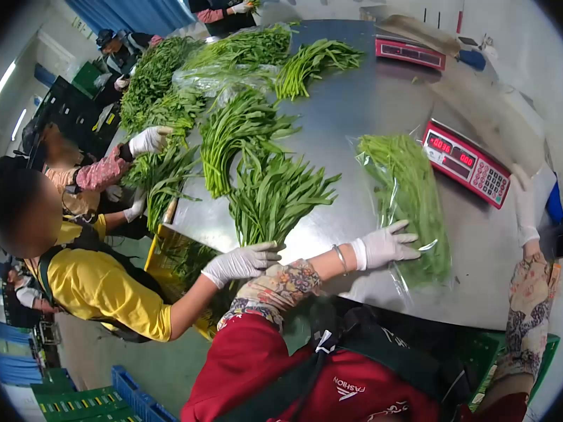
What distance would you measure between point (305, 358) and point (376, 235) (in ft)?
0.85

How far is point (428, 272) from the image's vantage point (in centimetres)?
38.0

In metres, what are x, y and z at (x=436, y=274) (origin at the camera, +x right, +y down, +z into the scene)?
(0.344, 0.139, 0.371)

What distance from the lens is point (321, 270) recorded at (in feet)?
1.20

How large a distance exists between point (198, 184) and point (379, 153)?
567mm

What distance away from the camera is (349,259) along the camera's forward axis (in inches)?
14.18

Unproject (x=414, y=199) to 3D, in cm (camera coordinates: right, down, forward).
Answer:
(27.7, -2.5, 38.9)

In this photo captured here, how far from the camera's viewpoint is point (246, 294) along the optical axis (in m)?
0.32

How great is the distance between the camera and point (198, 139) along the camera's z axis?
0.76 meters

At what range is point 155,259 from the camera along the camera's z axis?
1009 millimetres

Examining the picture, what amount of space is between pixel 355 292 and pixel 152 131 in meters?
0.71

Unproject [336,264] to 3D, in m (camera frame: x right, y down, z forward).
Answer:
(0.098, 0.094, 0.369)

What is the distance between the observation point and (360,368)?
18.7 cm

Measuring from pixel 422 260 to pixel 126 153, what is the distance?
861 mm

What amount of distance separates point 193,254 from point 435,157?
3.971 ft

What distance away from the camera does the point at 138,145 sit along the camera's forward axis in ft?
1.75

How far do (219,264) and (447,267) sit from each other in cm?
51.7

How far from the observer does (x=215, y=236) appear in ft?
2.02
